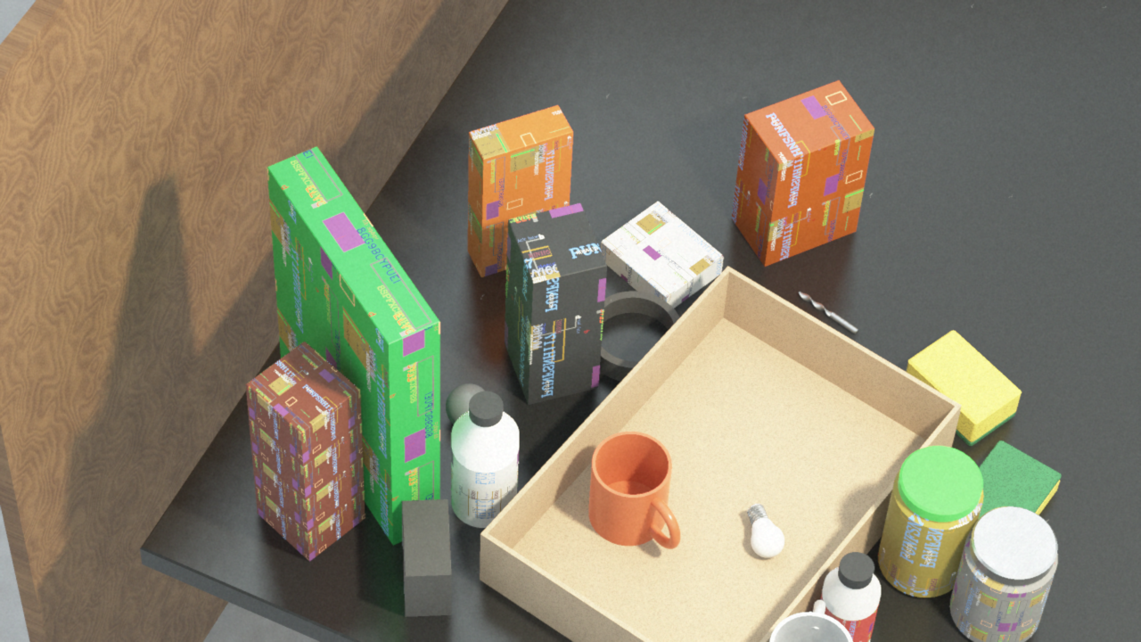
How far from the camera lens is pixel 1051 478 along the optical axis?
8.811ft

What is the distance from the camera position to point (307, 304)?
2575mm

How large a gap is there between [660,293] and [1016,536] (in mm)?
451

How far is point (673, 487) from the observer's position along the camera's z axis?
2.691 metres

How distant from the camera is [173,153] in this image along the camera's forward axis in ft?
8.836

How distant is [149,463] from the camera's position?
2.932m

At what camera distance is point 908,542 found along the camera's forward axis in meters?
2.568

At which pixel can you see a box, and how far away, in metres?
[661, 256], 2.821 metres

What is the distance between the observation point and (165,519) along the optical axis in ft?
8.708

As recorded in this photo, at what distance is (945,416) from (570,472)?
0.348 metres

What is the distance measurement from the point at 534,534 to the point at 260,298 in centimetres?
54.2

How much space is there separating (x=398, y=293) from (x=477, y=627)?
1.121 feet

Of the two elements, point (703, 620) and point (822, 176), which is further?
point (822, 176)

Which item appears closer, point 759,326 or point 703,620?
point 703,620

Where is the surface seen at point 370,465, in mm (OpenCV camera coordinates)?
(-178, 129, 2605)

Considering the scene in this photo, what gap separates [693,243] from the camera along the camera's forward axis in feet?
9.292

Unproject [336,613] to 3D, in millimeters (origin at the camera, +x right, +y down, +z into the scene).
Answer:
(-208, 259, 2601)

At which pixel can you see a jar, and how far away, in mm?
(1005, 576), 2512 mm
